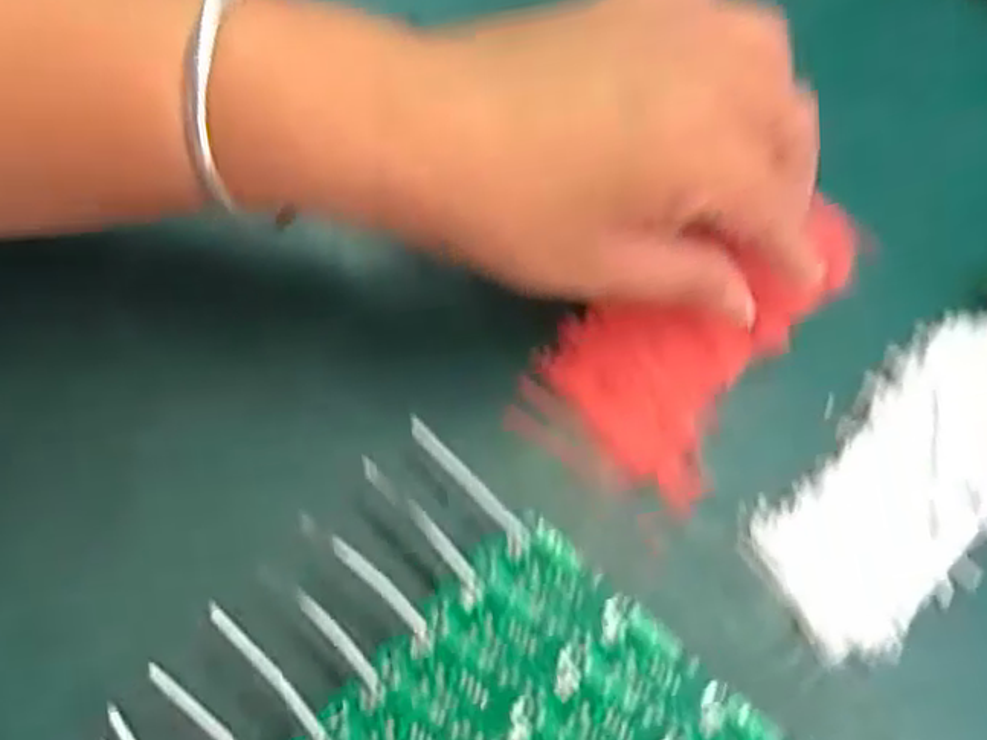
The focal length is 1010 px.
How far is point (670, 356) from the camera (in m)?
0.30
